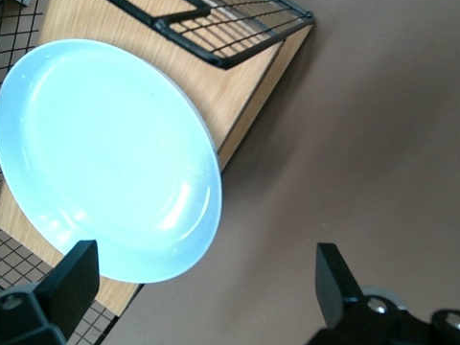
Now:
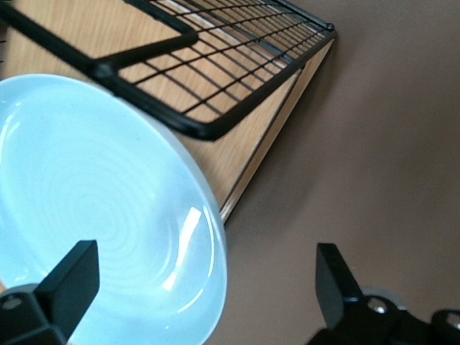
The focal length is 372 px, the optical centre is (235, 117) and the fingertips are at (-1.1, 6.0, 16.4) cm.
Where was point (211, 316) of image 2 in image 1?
[203, 243]
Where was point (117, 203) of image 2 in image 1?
[132, 149]
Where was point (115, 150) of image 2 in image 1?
[134, 104]
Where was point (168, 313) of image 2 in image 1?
[169, 242]
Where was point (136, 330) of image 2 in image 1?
[142, 257]
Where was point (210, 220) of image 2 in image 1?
[210, 162]
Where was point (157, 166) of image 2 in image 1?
[168, 116]
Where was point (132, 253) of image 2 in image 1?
[142, 192]
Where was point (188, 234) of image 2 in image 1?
[190, 176]
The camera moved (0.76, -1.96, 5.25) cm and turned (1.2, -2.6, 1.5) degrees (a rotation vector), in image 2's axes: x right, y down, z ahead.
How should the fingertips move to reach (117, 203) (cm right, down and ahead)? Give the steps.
In image 1: (132, 149)
Lens distortion: small
With the camera's turn undone = (132, 149) rotated by (-1.2, 2.6, -1.5) degrees = (151, 159)
Disparity in y = 159 - 203 = -44 px
Pixels from centre = 159 - 117 = 42 px
Depth = (focal length · move down - pixels from centre · move ahead) / disparity = (372 · (-1.96) - 42 · 5.25) / (-44) = (-729.12 - 220.5) / (-44) = -949.62 / (-44) = 21.6 cm
Right of the camera = (x - centre x) · depth / focal length = (117 - 235) · 21.6 / 372 = -6.9 cm
Down from the camera = (y - centre y) · depth / focal length = (203 - 117) · 21.6 / 372 = 5.0 cm
From the fingertips = (right, down, depth) - fingertips = (-6.9, 5.0, 21.6) - (-1.1, 6.0, 16.4) = (-5.8, -1.0, 5.2) cm
Between the fingers? no
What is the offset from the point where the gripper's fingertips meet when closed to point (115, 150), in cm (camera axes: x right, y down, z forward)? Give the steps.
In image 1: (134, 104)
Lens distortion: small
With the camera's turn undone = (134, 104) rotated by (-1.2, 2.6, -1.5) degrees = (152, 114)
Disparity in x = 152 - 115 = 37 px
Pixels from centre = 152 - 235 = -83 px
Depth = (focal length · move right - pixels from centre · move ahead) / disparity = (372 · 0.76 - (-83) · 5.25) / 37 = (282.72 - (-435.75)) / 37 = 718.47 / 37 = 19.4 cm
Right of the camera = (x - centre x) · depth / focal length = (115 - 235) · 19.4 / 372 = -6.3 cm
Down from the camera = (y - centre y) · depth / focal length = (150 - 117) · 19.4 / 372 = 1.7 cm
From the fingertips = (right, down, depth) - fingertips = (-6.3, 1.7, 19.4) - (-1.1, 6.0, 16.4) = (-5.2, -4.3, 3.0) cm
Between the fingers? no
